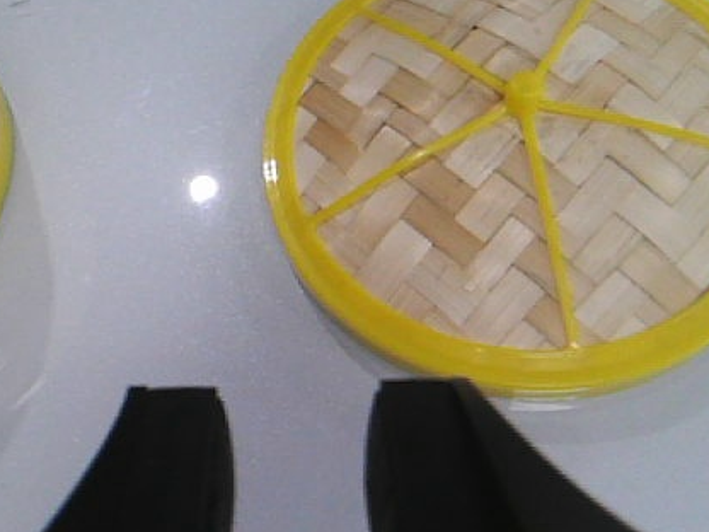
<question>Find out if the surface at (317,500) is farther than 200 mm from the camera</question>
<answer>Yes</answer>
<question>Please tell me whether the surface at (219,508) or the surface at (355,183) is farther from the camera.</question>
<answer>The surface at (355,183) is the farther one.</answer>
<question>which one is more distant the surface at (447,360) or the surface at (89,241)</question>
<answer>The surface at (89,241) is further.</answer>
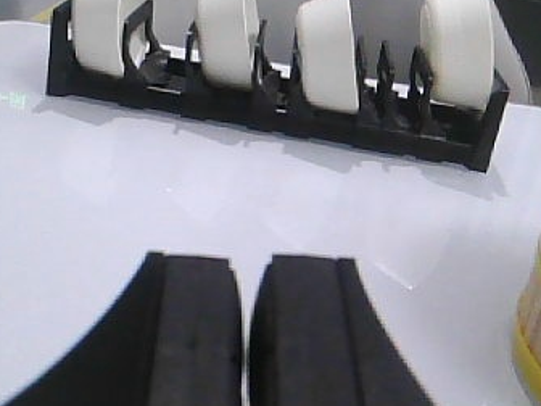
<question>Find out if the surface at (37,298) is farther than 960 mm from the camera</question>
<answer>No</answer>
<question>Please tell me whether the surface at (403,41) or the surface at (113,213) is farther from the camera.</question>
<answer>The surface at (403,41) is the farther one.</answer>
<question>which one is more distant the surface at (316,195) or the surface at (409,131)</question>
<answer>The surface at (409,131) is further.</answer>
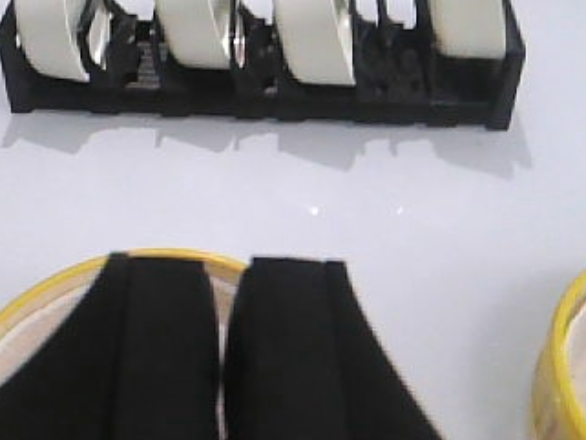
<question>Find out if the surface at (4,66) is farther than 2000 mm from the camera</question>
<answer>No</answer>
<question>Please tell me whether the surface at (411,318) or the surface at (418,134) is farther from the camera.</question>
<answer>The surface at (418,134) is the farther one.</answer>
